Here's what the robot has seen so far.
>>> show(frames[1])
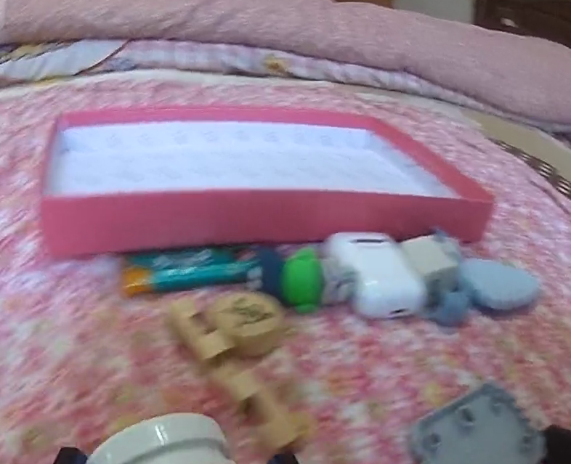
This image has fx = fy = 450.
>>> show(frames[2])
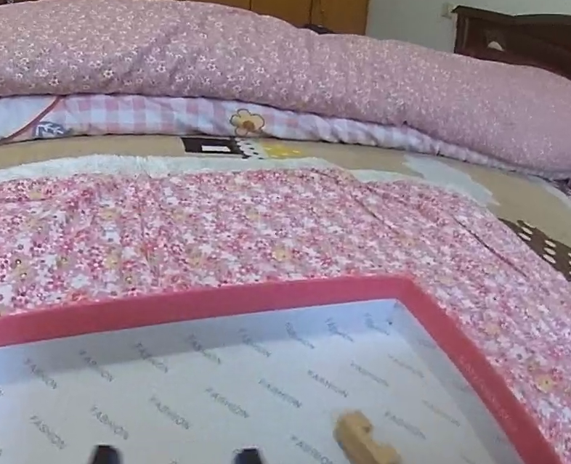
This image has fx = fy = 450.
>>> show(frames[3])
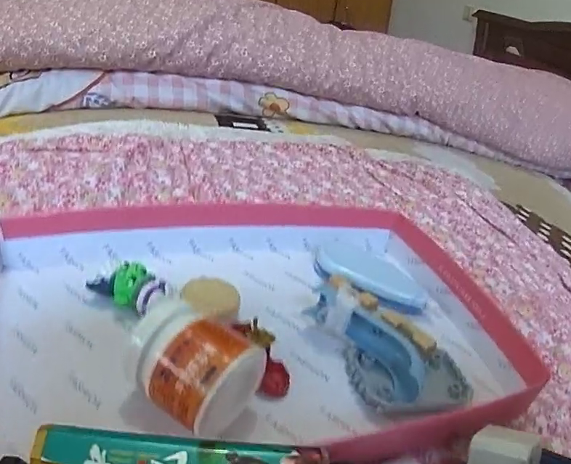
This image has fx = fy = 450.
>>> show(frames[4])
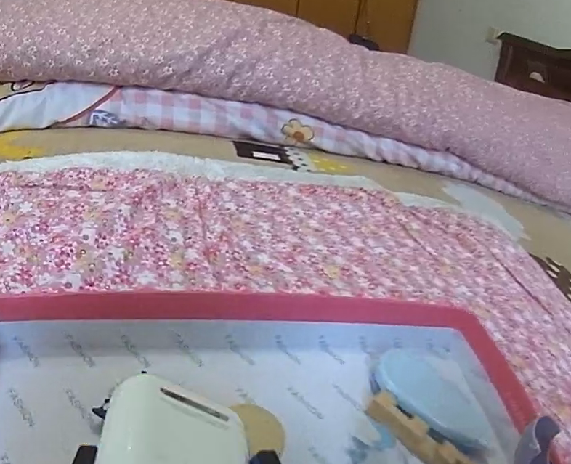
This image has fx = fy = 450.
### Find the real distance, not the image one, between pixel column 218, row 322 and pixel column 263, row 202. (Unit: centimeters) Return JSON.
{"result_cm": 21.9}

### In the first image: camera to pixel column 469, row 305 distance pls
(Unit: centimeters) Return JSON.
{"result_cm": 24.4}

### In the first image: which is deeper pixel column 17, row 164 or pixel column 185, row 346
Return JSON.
{"result": "pixel column 17, row 164"}

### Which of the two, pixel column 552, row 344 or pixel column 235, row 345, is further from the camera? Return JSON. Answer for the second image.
{"result": "pixel column 552, row 344"}

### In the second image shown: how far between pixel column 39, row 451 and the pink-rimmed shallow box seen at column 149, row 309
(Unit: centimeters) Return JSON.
{"result_cm": 8.3}

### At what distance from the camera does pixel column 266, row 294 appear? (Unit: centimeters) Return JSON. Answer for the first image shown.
{"result_cm": 20.2}

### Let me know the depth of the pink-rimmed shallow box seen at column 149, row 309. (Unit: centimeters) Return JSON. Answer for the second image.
{"result_cm": 19.9}

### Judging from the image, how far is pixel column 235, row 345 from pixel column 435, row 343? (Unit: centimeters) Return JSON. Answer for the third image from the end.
{"result_cm": 11.2}

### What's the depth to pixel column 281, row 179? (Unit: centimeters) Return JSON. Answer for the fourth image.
{"result_cm": 47.8}

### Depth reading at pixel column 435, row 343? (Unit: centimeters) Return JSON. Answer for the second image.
{"result_cm": 23.5}

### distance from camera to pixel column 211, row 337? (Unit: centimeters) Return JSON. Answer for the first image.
{"result_cm": 16.8}

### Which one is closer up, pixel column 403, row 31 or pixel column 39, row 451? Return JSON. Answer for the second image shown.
{"result": "pixel column 39, row 451"}

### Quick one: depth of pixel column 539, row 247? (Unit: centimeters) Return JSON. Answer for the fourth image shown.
{"result_cm": 64.0}

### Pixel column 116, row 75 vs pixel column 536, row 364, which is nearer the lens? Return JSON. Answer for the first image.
{"result": "pixel column 536, row 364"}

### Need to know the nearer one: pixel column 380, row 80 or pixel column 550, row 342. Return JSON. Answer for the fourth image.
{"result": "pixel column 550, row 342"}

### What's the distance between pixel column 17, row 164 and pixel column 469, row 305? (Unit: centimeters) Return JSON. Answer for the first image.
{"result_cm": 31.7}

